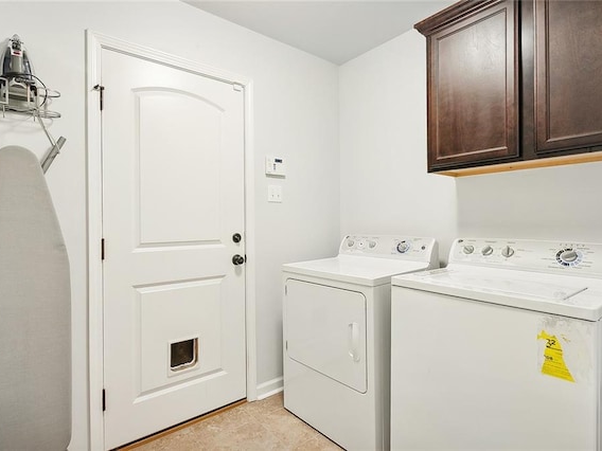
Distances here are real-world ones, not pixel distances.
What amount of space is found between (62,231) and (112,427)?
102 centimetres

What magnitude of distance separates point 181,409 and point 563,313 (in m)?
1.89

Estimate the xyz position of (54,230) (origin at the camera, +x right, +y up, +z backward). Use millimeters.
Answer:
(-1073, -21, -1443)

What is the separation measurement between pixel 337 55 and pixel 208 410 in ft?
8.59

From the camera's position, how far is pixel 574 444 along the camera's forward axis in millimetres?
1046

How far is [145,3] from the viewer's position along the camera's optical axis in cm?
179

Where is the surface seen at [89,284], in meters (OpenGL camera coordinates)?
(-1.03, -0.29, -1.61)

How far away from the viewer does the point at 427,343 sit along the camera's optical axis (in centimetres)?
141

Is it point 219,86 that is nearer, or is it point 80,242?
point 80,242

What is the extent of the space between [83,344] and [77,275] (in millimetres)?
335

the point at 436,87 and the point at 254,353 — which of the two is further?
the point at 254,353

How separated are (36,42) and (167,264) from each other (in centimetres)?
119

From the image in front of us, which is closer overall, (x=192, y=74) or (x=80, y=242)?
(x=80, y=242)

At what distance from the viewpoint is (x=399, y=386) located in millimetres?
1516

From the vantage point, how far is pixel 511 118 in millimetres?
1498

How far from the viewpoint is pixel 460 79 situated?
5.45 feet

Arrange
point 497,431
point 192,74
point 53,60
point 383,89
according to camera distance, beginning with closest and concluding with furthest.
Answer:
point 497,431, point 53,60, point 192,74, point 383,89

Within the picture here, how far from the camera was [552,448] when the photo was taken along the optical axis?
1088 millimetres

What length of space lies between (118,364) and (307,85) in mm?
2206

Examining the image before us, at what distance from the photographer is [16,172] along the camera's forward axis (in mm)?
1362

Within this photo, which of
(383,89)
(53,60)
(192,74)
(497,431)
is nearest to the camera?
(497,431)

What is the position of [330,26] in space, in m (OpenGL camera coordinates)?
(0.19, 1.29, -2.21)

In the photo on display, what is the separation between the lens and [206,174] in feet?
6.67
